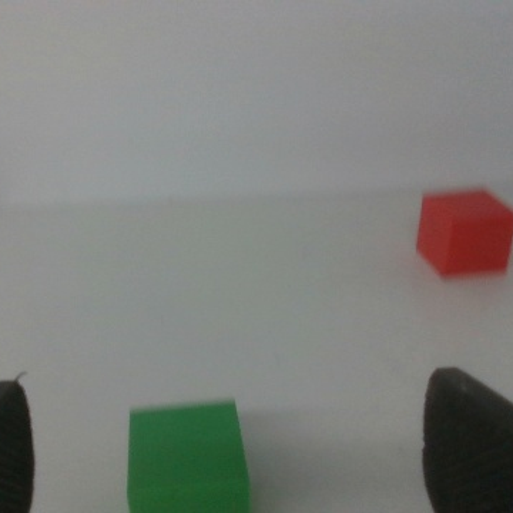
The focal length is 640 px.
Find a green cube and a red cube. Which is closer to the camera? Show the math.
Green cube: pixel (188, 456), depth ≈ 27.0 cm
Red cube: pixel (466, 232), depth ≈ 46.7 cm
Comparison: 27.0 < 46.7
Closer: green cube
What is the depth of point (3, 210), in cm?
64.8
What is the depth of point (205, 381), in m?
0.398
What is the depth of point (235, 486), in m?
0.259
